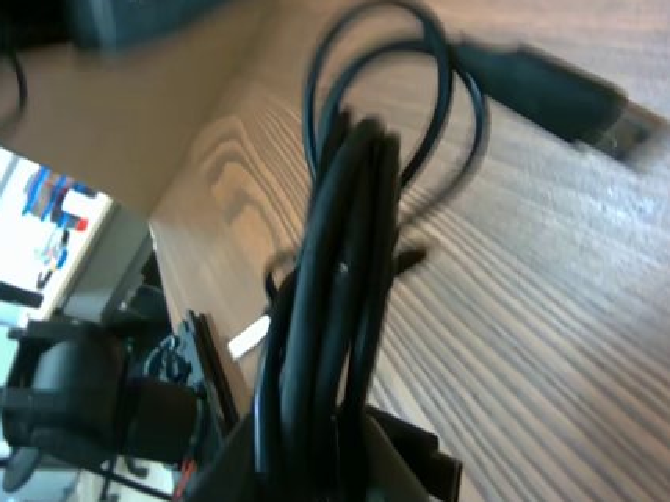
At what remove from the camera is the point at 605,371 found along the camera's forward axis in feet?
0.708

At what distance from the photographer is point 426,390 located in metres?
0.281

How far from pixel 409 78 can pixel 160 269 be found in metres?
0.459

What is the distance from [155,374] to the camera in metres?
0.489

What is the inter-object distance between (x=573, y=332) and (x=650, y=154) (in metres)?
0.090

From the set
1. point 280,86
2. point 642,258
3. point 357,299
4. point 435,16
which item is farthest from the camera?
point 280,86

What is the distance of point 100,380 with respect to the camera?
13.04 inches

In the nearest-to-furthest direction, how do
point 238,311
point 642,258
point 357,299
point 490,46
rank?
point 357,299 < point 642,258 < point 490,46 < point 238,311

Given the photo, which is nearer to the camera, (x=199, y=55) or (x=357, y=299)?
(x=357, y=299)

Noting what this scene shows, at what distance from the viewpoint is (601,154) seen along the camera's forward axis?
25.7 centimetres

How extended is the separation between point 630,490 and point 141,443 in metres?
0.298

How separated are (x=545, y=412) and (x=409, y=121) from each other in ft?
0.785

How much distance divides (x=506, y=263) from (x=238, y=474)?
0.765 feet

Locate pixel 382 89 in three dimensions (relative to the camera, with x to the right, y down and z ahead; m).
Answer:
(0.041, -0.139, 0.440)

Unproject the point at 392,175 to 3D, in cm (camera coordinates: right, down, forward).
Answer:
(1.0, -1.3, 8.8)

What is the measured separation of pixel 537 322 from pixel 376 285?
7.39 inches

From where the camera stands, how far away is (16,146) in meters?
0.745

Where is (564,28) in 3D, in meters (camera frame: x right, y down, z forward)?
(0.137, -0.133, 0.309)

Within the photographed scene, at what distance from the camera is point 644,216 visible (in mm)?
230

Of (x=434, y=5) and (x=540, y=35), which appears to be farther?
(x=434, y=5)

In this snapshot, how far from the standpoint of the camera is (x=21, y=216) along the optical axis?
6.826ft

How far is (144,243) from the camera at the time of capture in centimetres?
214.7

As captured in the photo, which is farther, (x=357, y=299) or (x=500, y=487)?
(x=500, y=487)
